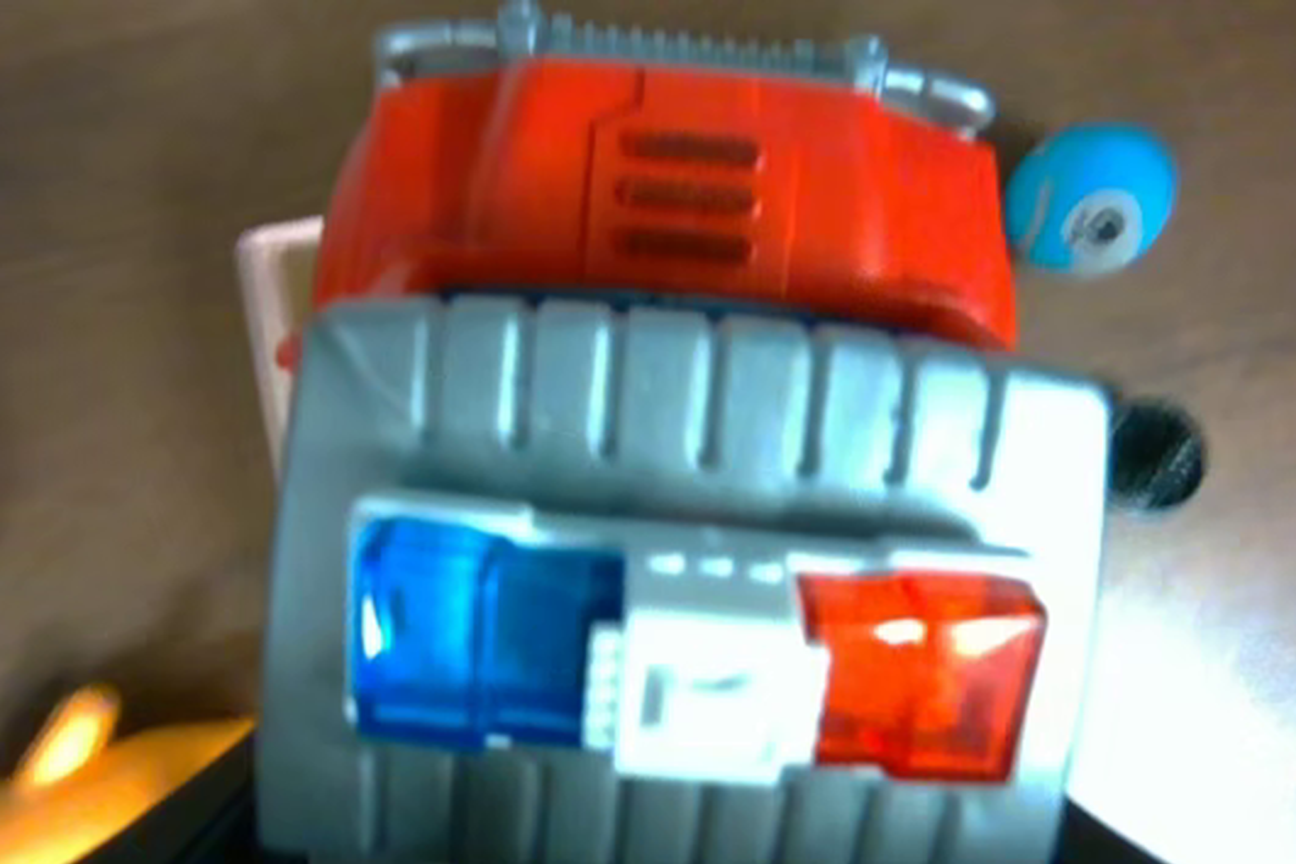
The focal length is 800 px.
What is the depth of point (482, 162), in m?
0.069
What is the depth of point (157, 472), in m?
0.335
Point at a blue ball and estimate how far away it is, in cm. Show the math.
Location: (1094, 184)
Edge pixels: (1090, 125), (1090, 274)
Size in the image = 274 - 125 = 149 px
Actual size ~ 5.7 cm
Distance from the camera = focal length * actual size / size in the image = 800 * 5.7 / 149 = 30.6 cm
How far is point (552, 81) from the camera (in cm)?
6.8
